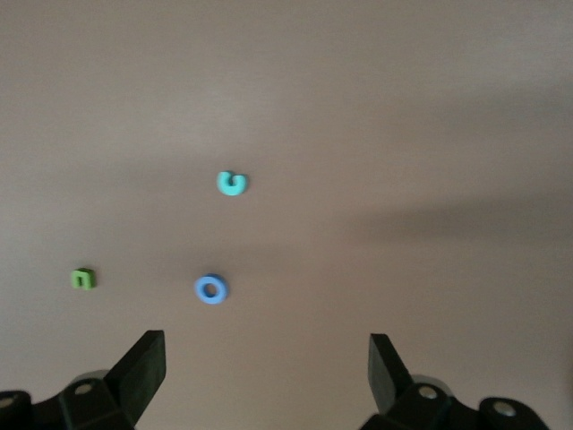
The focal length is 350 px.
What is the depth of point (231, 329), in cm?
38.4
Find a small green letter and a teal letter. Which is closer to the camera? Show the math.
Small green letter: at (83, 279), depth ~ 39.7 cm
Teal letter: at (231, 184), depth ~ 33.3 cm
Comparison: 33.3 < 39.7
Answer: teal letter
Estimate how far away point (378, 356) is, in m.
0.133
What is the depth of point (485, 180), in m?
0.289
